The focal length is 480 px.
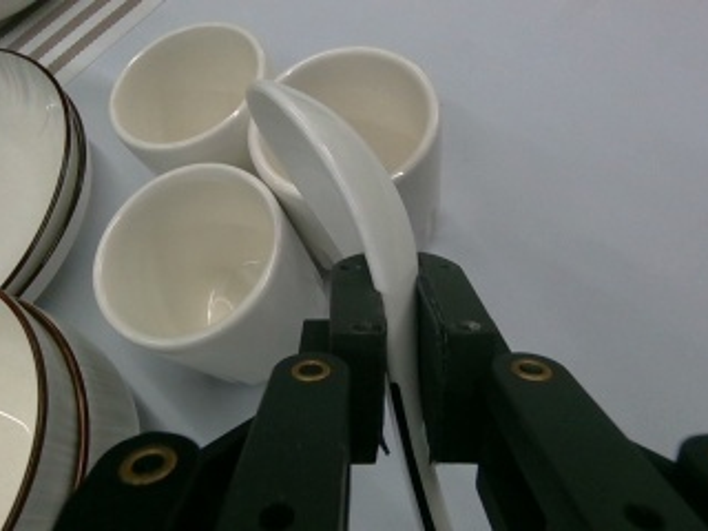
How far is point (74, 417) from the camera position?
130mm

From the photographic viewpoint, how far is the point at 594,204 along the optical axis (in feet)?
0.659

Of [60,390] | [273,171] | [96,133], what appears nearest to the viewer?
[60,390]

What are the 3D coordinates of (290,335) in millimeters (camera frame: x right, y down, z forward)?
(-22, 24, 167)

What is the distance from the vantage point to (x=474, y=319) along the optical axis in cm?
7.6

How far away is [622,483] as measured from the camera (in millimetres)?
49

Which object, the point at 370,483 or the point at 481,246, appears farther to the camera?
the point at 481,246

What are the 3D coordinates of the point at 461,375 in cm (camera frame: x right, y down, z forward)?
(1.6, 1.7, 7.4)

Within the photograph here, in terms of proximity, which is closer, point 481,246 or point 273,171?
point 273,171

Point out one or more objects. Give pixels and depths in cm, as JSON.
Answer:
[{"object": "white ceramic spoon", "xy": [350, 182], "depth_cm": 9.9}]

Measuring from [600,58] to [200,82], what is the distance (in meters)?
0.188

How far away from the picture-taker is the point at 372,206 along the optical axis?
97mm

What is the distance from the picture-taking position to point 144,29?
0.300 meters

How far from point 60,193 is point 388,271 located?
173 millimetres

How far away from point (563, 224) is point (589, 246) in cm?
1.4

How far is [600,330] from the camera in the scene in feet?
0.592

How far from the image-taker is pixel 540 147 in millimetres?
216

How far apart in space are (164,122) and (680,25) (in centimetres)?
24.5
